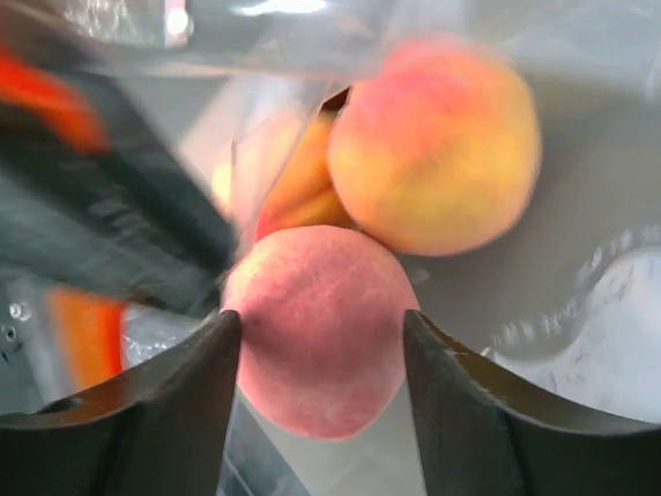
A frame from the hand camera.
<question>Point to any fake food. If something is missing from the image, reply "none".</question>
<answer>x=437, y=150</answer>
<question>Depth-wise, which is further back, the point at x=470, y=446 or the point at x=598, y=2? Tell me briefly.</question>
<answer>Probably the point at x=598, y=2.</answer>
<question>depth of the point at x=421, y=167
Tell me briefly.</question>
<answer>Approximately 15.0 cm.</answer>
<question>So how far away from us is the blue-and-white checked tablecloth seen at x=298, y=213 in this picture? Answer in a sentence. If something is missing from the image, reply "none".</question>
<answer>none</answer>
